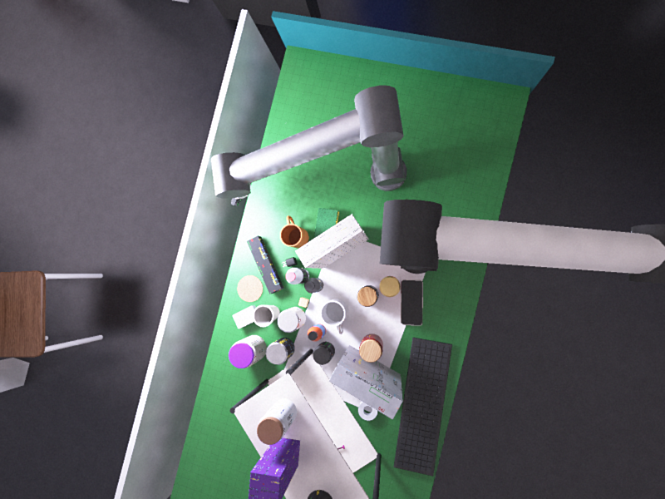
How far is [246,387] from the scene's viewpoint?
147.6 cm

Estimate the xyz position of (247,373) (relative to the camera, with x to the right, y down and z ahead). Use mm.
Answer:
(-304, 444, 1479)

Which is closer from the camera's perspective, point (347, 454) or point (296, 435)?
point (296, 435)

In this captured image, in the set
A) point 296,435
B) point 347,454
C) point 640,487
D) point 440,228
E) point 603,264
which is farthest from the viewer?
point 640,487

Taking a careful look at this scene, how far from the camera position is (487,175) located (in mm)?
1396

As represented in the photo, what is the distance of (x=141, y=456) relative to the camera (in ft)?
4.721

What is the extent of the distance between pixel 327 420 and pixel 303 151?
3.054ft

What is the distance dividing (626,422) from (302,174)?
2075 millimetres

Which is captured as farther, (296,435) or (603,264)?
(296,435)

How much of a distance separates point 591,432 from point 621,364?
38.4 cm

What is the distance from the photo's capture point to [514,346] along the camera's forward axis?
221.3cm

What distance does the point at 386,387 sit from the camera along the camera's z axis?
115.4cm

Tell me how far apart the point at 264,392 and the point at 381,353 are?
1.236 feet

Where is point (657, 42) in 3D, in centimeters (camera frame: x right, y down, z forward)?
(172.2, -109.3, 219.2)

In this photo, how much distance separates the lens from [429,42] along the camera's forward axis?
4.202 ft

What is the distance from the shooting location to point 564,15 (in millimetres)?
2268

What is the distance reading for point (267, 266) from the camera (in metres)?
1.448

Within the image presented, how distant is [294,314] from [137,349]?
1631 mm

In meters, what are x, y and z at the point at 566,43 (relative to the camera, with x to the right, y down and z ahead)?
(1.276, -1.122, 2.259)

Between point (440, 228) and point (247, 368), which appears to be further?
point (247, 368)

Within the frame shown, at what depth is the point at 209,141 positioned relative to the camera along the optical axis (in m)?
1.390

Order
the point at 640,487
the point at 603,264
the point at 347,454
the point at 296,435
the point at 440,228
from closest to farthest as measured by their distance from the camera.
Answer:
the point at 440,228 < the point at 603,264 < the point at 296,435 < the point at 347,454 < the point at 640,487

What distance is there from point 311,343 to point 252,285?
0.971 ft
